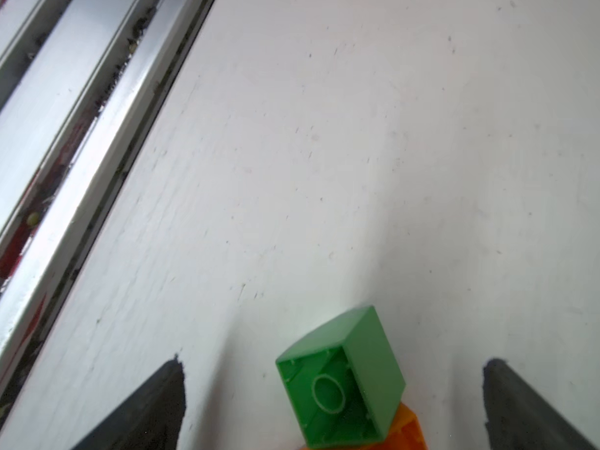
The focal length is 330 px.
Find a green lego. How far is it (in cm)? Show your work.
Location: (338, 369)
Edges: (291, 404), (397, 363)
Apparent size = sqrt((397 - 291)**2 + (404 - 363)**2) = 114 px
True size ~ 4.1 cm
Depth = focal length * true size / apparent size = 330 * 4.1 / 114 = 11.9 cm
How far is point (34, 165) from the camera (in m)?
0.123
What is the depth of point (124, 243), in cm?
12.6
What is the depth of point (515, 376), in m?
0.084
